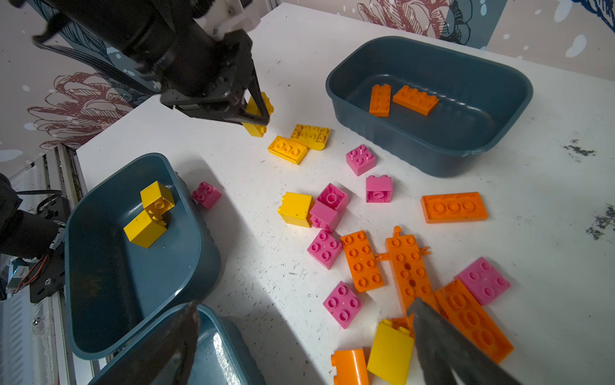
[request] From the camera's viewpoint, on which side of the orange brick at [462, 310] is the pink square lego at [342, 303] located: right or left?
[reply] left
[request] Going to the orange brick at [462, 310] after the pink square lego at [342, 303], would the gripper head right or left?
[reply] right
